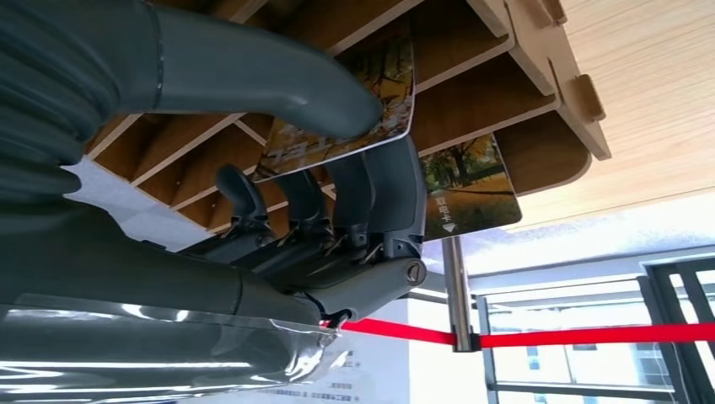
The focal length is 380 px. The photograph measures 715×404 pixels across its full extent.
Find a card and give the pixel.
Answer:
[395, 90]

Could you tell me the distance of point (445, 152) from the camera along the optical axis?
0.544 ft

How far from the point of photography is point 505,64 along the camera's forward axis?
0.472ft

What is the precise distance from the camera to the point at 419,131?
0.155 meters
